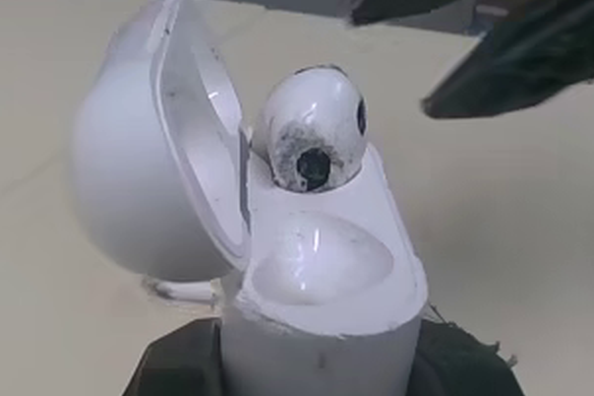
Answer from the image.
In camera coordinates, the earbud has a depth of 8.3 centimetres.
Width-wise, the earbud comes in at 1.2 centimetres.
